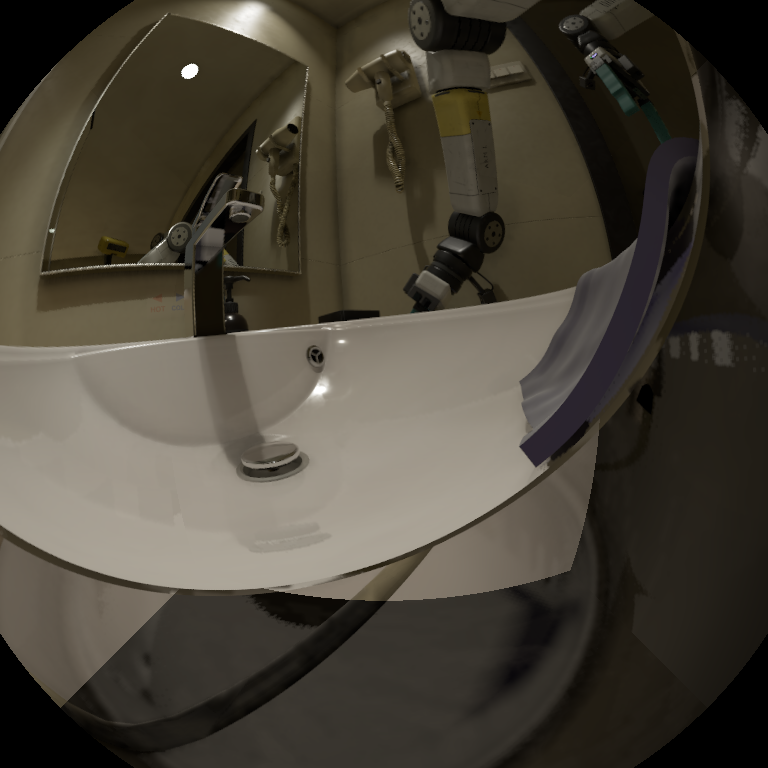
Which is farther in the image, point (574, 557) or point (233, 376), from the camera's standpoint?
point (233, 376)

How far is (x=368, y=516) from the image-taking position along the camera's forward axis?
4.75 inches

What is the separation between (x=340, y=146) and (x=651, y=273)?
90.4cm

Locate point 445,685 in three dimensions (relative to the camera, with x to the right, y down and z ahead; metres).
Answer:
(0.026, 0.127, 0.063)

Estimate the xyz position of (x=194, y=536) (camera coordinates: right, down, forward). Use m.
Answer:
(-0.093, 0.075, 0.098)

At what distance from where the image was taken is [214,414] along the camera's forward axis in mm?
252

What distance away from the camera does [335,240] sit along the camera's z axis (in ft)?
2.12

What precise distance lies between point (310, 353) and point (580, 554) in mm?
371

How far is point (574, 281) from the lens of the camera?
37.3 centimetres

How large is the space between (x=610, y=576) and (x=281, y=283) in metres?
0.64

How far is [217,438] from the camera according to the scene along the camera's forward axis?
0.815ft

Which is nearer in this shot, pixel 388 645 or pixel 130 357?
pixel 388 645

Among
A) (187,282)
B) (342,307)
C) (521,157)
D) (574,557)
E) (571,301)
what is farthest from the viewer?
(342,307)

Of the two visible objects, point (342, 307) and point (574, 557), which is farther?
point (342, 307)

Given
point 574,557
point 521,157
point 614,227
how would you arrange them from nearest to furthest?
point 574,557 < point 614,227 < point 521,157

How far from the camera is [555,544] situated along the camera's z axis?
0.454 feet

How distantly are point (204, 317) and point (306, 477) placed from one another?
0.743 ft

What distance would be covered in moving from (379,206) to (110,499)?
70.1 centimetres

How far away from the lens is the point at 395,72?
35.9 cm

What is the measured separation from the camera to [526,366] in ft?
0.66

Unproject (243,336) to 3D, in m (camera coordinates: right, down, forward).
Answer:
(-0.168, -0.057, 0.298)

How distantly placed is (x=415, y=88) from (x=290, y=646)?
0.92 m

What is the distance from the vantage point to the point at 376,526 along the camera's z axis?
100 millimetres
